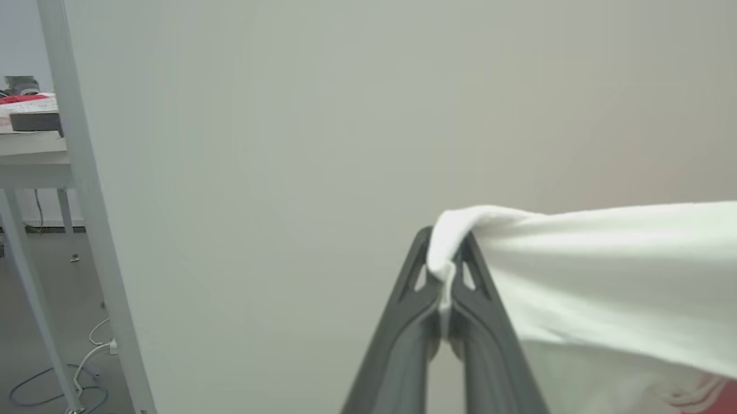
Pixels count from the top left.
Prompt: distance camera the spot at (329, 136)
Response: Close to 36.8 cm.

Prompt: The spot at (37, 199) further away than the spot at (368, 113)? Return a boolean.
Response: true

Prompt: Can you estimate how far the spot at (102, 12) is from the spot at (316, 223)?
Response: It's about 25.1 cm.

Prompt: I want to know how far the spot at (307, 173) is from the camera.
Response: Estimated at 38.2 cm.

